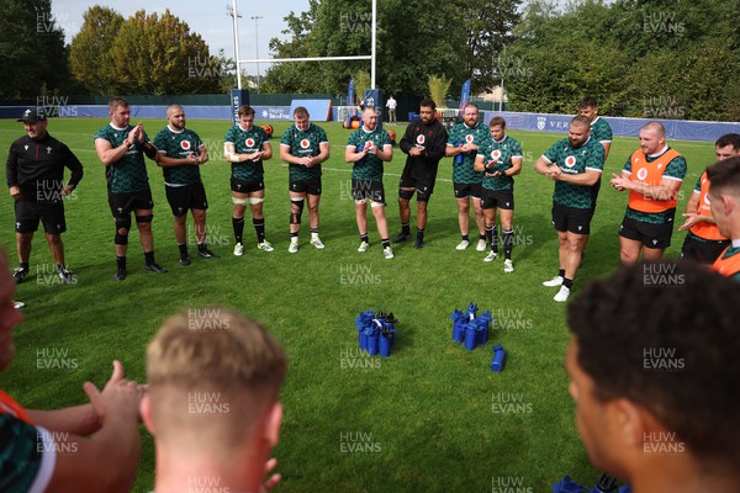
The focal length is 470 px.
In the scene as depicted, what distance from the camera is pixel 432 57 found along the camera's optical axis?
5028 cm

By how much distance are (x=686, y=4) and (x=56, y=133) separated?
54.6 m

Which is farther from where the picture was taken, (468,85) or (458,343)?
(468,85)

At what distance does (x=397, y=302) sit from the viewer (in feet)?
23.1

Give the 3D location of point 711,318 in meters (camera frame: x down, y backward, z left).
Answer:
(0.17, -1.10, -0.79)

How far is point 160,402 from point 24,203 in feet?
24.8

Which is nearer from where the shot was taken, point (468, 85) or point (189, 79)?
point (468, 85)

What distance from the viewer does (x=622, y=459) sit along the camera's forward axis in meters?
1.27

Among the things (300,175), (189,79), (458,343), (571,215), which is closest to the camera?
(458,343)

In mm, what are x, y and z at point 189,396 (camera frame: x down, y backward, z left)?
(394, -1238, 475)

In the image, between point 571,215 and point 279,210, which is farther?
point 279,210

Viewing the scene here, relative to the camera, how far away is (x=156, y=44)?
191 ft

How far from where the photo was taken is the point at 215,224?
1119cm

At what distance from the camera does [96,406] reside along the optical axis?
1768mm

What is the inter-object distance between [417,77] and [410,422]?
50.7m

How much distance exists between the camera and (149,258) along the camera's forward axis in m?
8.12

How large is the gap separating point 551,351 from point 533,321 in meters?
0.83

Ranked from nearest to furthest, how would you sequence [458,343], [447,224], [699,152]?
[458,343] < [447,224] < [699,152]

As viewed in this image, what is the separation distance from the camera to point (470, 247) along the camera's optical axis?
963 cm

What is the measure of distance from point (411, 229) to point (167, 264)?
519cm

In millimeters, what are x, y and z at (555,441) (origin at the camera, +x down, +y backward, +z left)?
(1753, -4227, -1665)

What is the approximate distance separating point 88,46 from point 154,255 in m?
67.9

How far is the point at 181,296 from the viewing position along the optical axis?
7.25 metres
